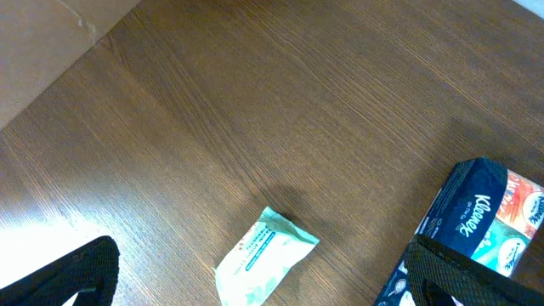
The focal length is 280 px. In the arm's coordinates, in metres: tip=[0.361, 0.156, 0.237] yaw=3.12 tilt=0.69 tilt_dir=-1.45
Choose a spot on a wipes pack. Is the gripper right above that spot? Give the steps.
Wipes pack: at (274, 245)
Where the gripper would land: (292, 228)
Gap right in the picture: about -0.018 m
Gap up in the picture: about -0.016 m
Picture right, in the arm's axes = (cos(yaw), sin(yaw)) = (cos(3.12), sin(3.12)) = (-1.000, 0.022)
Picture up, in the arm's axes = (-sin(yaw), cos(yaw)) = (-0.022, -1.000)
Move = gap right * picture right + gap up * picture up = -0.018 * (-1.000, 0.022) + (-0.016) * (-0.022, -1.000) = (0.018, 0.016) m
New position = tip + move = (0.361, 0.156) + (0.018, 0.016) = (0.379, 0.172) m
Distance to move = sqrt(0.018^2 + 0.016^2) = 0.024 m
Lined up (within 0.02 m)? 0.024 >= 0.02, so no
